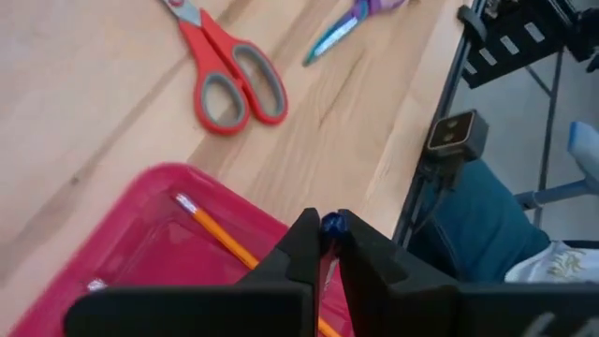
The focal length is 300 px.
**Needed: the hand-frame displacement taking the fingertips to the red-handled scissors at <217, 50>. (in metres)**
0.074 meters left, then 0.063 meters up, then 0.149 meters forward

